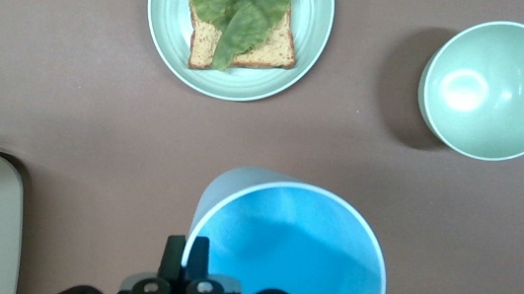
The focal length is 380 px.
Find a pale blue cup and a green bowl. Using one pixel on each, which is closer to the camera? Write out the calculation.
Pale blue cup: at (283, 234), depth ≈ 22.0 cm
Green bowl: at (472, 81), depth ≈ 40.6 cm
Comparison: 22.0 < 40.6
Closer: pale blue cup
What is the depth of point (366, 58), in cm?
42.5
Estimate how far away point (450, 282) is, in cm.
44.0
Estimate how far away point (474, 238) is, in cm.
43.4
